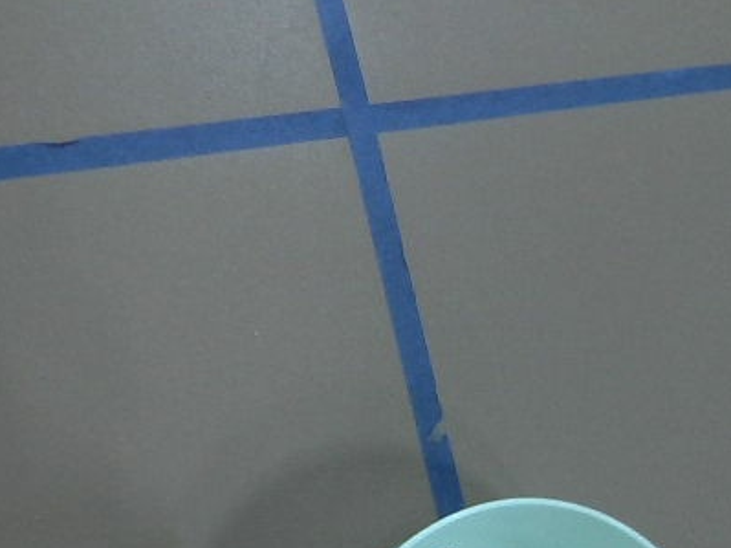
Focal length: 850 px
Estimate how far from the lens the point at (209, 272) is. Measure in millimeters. 257 millimeters
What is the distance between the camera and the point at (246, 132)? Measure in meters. 0.270 meters
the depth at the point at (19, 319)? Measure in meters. 0.235 meters
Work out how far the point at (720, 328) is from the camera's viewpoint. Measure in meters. 0.313 meters
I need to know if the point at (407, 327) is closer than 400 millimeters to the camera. yep
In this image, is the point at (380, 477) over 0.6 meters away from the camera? nope
